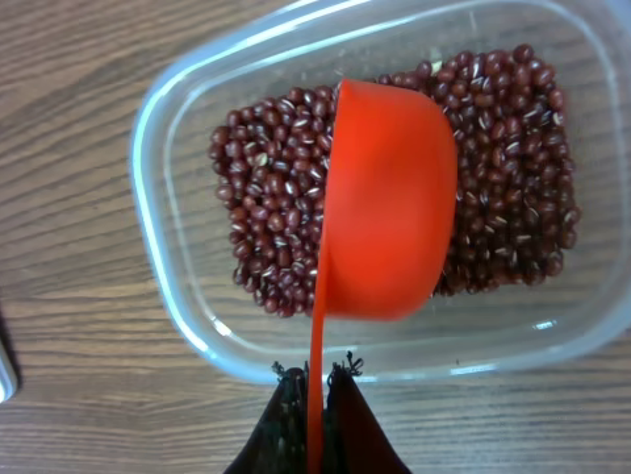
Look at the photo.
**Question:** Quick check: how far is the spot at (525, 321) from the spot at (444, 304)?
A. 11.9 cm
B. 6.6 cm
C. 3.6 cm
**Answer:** C. 3.6 cm

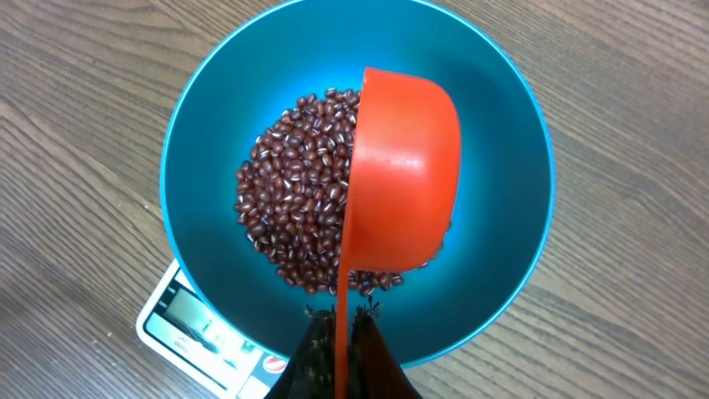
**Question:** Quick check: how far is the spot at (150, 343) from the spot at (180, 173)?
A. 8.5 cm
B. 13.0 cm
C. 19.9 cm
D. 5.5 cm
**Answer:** B. 13.0 cm

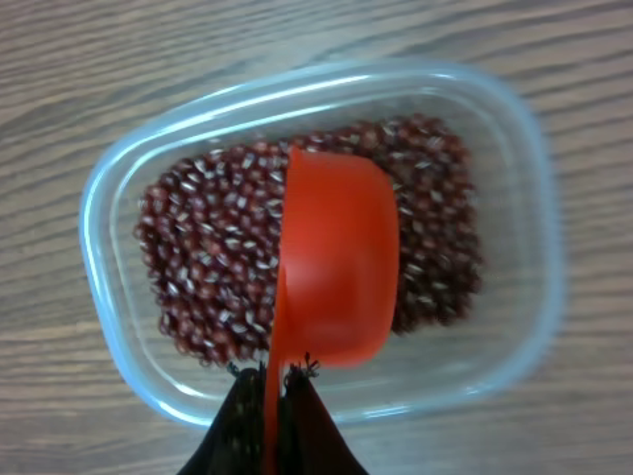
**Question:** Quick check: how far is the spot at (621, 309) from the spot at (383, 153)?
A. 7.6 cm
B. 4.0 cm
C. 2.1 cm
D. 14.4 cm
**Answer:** D. 14.4 cm

